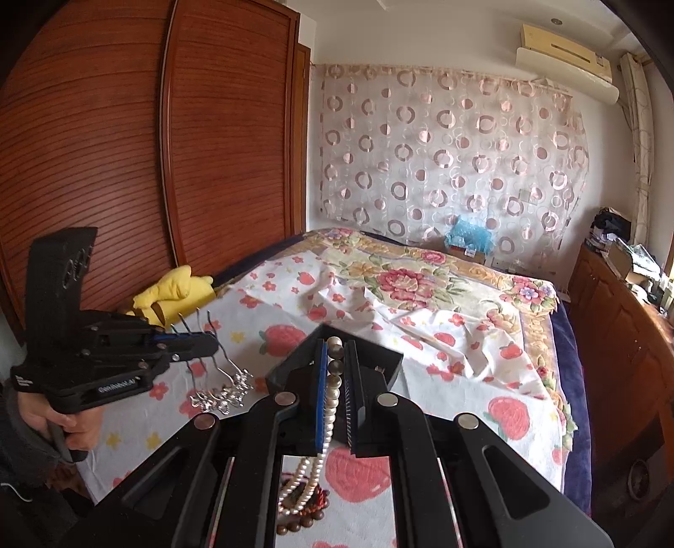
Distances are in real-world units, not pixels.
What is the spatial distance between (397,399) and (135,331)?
0.200 m

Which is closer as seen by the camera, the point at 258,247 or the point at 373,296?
the point at 373,296

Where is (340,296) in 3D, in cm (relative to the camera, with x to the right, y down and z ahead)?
(1.9, 5.0, 102.0)

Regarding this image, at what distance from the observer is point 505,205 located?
1.592 meters

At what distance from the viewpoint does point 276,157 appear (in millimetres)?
1190

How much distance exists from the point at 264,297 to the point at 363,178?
157.6 centimetres

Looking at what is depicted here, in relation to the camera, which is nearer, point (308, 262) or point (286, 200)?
point (308, 262)

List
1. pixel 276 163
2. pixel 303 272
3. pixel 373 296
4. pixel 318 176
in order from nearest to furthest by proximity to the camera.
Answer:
pixel 373 296
pixel 303 272
pixel 276 163
pixel 318 176

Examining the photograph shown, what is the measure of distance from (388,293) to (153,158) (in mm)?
1056

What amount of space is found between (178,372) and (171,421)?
93mm

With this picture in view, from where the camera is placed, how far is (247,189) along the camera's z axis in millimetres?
1097

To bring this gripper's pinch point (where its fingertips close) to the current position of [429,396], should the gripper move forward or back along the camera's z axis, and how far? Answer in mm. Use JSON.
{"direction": "forward", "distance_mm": 193}

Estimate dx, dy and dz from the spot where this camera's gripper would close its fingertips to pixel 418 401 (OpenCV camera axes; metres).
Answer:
(0.111, 0.123, 0.187)

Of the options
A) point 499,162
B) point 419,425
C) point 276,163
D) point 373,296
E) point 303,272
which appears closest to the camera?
point 419,425

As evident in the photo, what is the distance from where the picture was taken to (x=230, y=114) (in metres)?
0.845

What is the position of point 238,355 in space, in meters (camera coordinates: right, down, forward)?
(-0.155, 0.113, 0.382)

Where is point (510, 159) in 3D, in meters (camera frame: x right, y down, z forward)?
(1.273, -0.912, 1.415)

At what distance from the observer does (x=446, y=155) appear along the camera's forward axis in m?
1.656

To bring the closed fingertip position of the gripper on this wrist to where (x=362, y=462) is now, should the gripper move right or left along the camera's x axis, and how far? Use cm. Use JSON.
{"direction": "right", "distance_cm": 2.9}

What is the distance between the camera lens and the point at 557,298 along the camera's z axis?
93.8 centimetres

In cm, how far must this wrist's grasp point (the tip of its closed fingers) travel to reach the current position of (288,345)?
29.8

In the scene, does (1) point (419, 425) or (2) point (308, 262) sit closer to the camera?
(1) point (419, 425)

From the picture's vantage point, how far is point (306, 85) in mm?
1736

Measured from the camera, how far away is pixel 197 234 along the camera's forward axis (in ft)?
3.026

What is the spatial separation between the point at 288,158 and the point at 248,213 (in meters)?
0.386

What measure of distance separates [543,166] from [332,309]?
182.8 centimetres

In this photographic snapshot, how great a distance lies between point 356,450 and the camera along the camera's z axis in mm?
67
